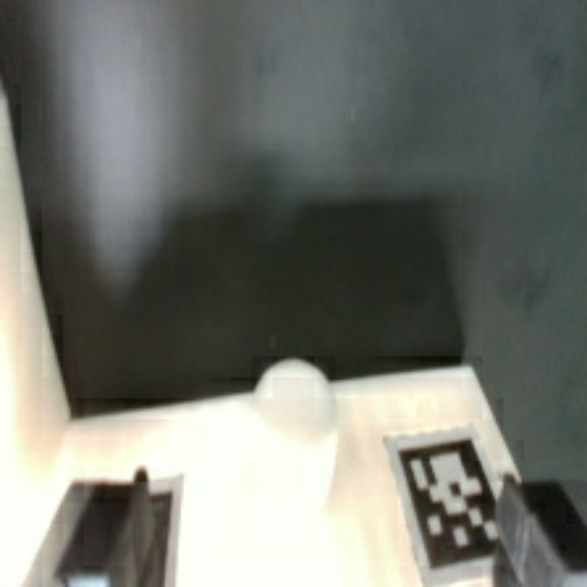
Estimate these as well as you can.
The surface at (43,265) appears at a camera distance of 94 mm.
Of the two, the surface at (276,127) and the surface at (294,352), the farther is the surface at (294,352).
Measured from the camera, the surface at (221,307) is 104 mm away.
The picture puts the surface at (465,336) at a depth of 119 mm.
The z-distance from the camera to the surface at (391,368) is 110 mm.
